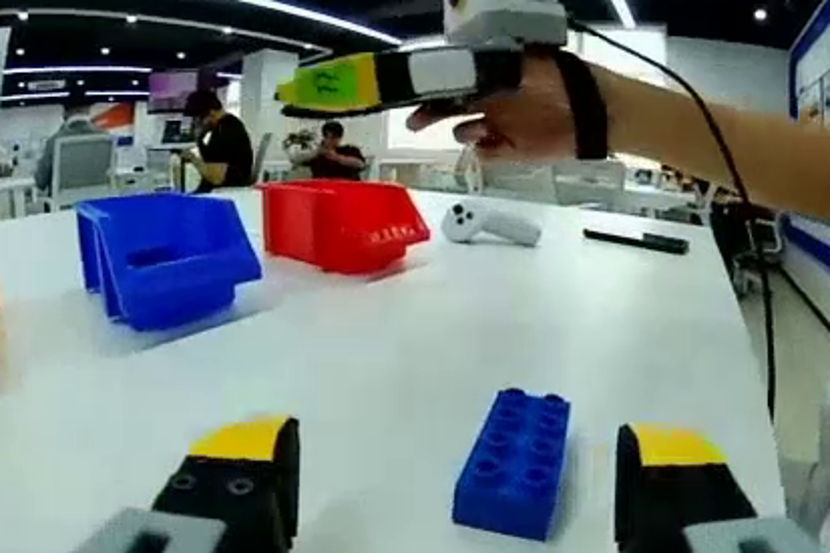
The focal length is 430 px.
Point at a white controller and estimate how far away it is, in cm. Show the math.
Position in the image: (469, 218)
Edges: (443, 220), (539, 226)
Apparent size = √((539 − 443)² + (226 − 220)²) = 96 px
Actual size ≈ 12.9 cm
Depth = focal length × actual size ÷ apparent size = 430 × 12.9 ÷ 96 = 57.8 cm
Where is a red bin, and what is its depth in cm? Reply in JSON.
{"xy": [336, 226], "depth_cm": 38.2}
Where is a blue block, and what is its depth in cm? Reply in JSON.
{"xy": [505, 489], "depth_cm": 11.3}
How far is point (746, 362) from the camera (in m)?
0.225
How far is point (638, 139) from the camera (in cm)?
26.5
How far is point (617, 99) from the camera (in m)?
0.255
